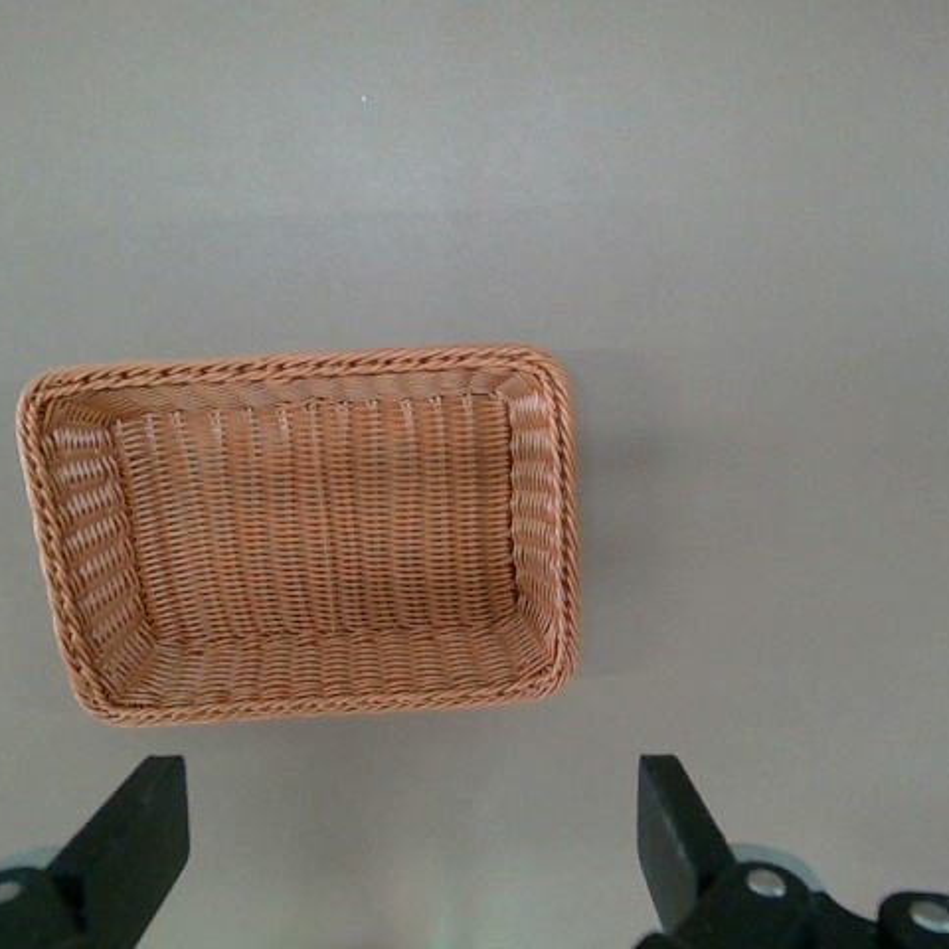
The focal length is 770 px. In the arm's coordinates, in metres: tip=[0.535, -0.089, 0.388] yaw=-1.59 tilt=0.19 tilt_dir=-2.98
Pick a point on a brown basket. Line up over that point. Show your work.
Brown basket: pixel (327, 532)
Spot straight below the gripper: (428, 425)
Gap right in the image ≈ -0.076 m
Gap up in the image ≈ -0.075 m
Image right, in the arm's axes = (cos(yaw), sin(yaw)) = (cos(-1.59), sin(-1.59)) = (-0.019, -1.000)
Image up, in the arm's axes = (-sin(yaw), cos(yaw)) = (1.000, -0.019)
Move = gap right · image right + gap up · image up = -0.076 · (-0.019, -1.000) + (-0.075) · (1.000, -0.019) = (-0.074, 0.077) m
Goal = tip + move = (0.535, -0.089) + (-0.074, 0.077) = (0.461, -0.012) m
Length of the move = √((-0.074)² + 0.077²) = 0.107 m
Lined up before the move (within 0.02 m)? 0.107 ≥ 0.02, so no
